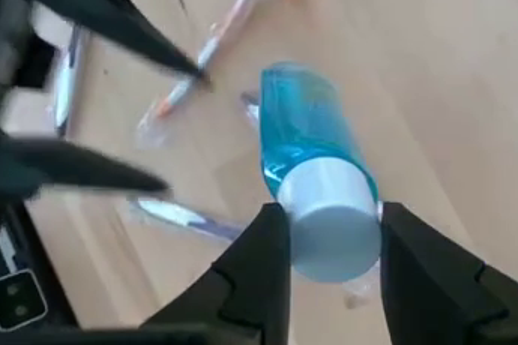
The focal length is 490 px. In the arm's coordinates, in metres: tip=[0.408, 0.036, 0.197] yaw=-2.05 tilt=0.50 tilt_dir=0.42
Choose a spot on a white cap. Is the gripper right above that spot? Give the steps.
White cap: pixel (326, 198)
Going straight down, the gripper lands at: (339, 226)
Error right in the picture: about 0.001 m
Error up in the picture: about 0.009 m
Picture right, in the arm's axes = (cos(yaw), sin(yaw)) = (cos(-2.05), sin(-2.05)) = (-0.461, -0.887)
Picture up, in the arm's axes = (-sin(yaw), cos(yaw)) = (0.887, -0.461)
Move = error right * picture right + error up * picture up = 0.001 * (-0.461, -0.887) + 0.009 * (0.887, -0.461) = (0.008, -0.005) m
New position = tip + move = (0.408, 0.036) + (0.008, -0.005) = (0.416, 0.031) m
Length of the move = sqrt(0.008^2 + (-0.005)^2) = 0.009 m
Lined up (within 0.02 m)? 0.009 < 0.02, so yes
